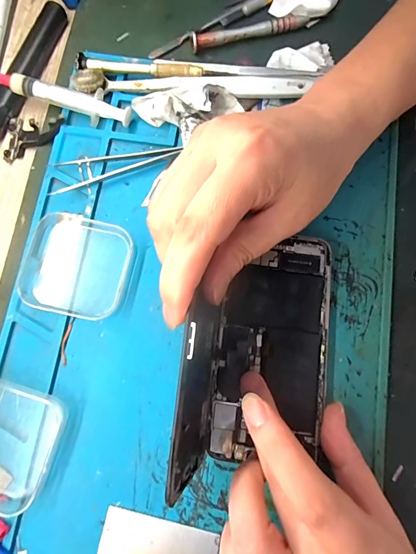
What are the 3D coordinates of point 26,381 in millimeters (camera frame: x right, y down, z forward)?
(-115, 65, 216)

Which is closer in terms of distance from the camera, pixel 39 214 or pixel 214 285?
pixel 214 285

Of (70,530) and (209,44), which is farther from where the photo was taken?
(209,44)

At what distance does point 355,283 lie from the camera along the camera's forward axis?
22.7 cm

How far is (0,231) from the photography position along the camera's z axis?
0.24 metres

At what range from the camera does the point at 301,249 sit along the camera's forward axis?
227mm

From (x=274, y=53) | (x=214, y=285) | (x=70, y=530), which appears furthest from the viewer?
(x=274, y=53)

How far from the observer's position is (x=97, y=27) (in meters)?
0.26

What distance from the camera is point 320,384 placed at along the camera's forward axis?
0.21 metres

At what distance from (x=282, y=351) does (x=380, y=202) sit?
127mm

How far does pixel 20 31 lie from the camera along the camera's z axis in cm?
26.5

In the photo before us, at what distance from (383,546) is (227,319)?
12.6cm

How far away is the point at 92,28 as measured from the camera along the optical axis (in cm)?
26.3

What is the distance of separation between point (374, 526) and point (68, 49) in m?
0.36

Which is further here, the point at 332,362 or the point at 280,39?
the point at 280,39

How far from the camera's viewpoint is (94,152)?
9.44 inches

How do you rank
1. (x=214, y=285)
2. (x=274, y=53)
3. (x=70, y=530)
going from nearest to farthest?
(x=214, y=285) → (x=70, y=530) → (x=274, y=53)

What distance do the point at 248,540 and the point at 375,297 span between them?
0.510 ft

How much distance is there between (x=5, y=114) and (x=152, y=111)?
0.368 ft

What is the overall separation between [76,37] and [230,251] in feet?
0.79

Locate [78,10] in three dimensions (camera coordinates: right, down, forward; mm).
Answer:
(-108, -221, 264)

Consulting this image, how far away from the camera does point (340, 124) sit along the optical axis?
16.7cm

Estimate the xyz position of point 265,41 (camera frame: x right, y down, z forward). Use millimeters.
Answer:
(45, -187, 254)
